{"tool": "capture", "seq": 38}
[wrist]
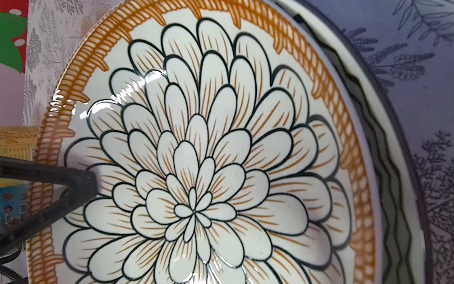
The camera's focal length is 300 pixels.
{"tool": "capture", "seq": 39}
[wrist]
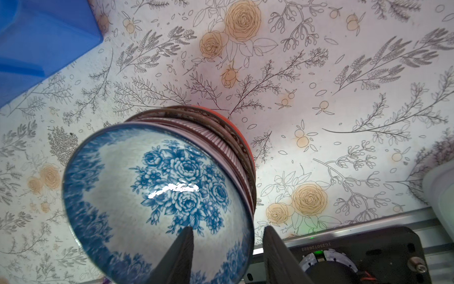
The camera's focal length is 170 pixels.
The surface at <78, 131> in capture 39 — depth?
Around 24.8 centimetres.
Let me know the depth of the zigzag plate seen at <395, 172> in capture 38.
Approximately 8.4 centimetres.
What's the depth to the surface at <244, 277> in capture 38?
It's about 14.8 centimetres away.
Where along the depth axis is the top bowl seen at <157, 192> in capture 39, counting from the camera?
14.5 centimetres or so.
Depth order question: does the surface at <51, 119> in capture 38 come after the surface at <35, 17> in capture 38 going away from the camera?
No
